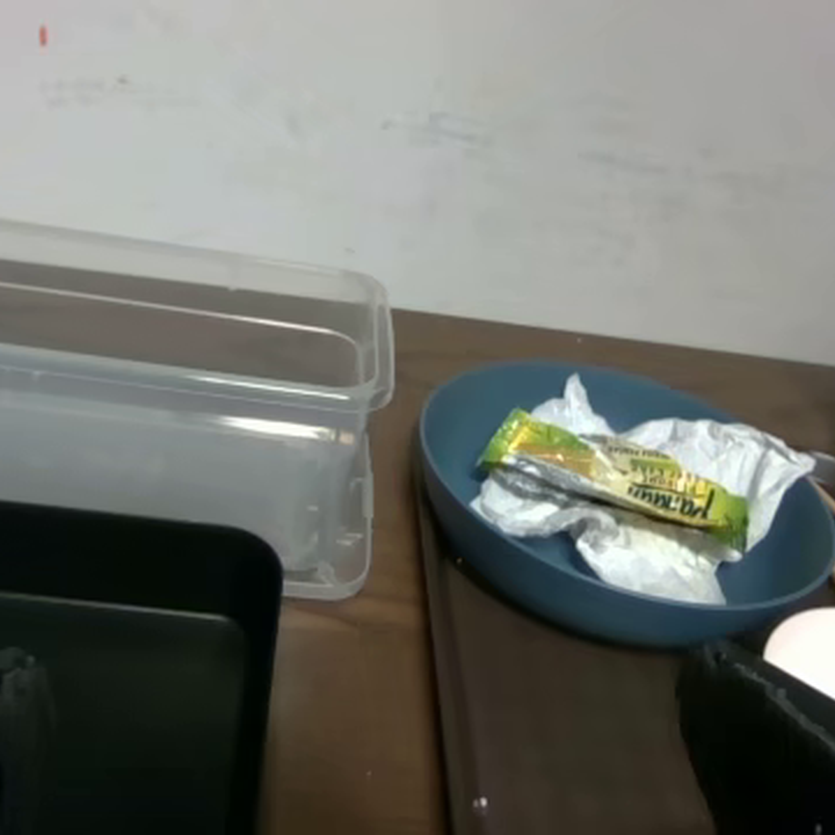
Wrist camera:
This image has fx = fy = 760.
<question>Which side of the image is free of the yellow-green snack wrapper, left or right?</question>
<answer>left</answer>
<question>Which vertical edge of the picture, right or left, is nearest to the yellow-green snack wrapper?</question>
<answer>right</answer>
